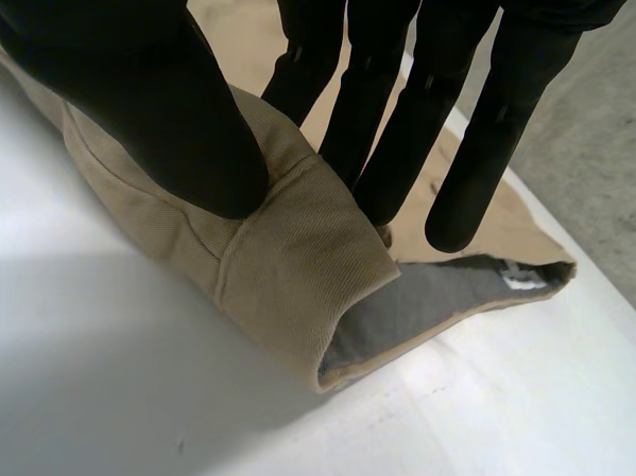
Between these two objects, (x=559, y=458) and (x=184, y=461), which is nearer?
(x=184, y=461)

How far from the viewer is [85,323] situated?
12.8 cm

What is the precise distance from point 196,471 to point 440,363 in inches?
5.12

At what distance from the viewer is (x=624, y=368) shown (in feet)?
1.212

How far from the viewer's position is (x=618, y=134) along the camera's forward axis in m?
0.566

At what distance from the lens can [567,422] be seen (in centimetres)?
24.1

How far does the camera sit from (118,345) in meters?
0.129

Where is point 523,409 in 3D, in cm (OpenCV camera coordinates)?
(11.0, 9.2, 22.1)

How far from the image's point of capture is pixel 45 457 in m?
0.104

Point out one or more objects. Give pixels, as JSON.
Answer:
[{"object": "small white label", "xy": [520, 279]}, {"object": "waistband", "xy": [293, 263]}]

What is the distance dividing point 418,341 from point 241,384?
0.093m

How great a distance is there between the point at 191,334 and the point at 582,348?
32.3 centimetres

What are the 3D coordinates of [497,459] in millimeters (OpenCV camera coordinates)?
(80, 99, 185)

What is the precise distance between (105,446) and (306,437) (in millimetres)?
62

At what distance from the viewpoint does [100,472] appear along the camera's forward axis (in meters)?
0.108

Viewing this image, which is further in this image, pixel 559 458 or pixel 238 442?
pixel 559 458

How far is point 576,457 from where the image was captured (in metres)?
0.225

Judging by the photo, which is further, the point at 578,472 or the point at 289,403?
the point at 578,472
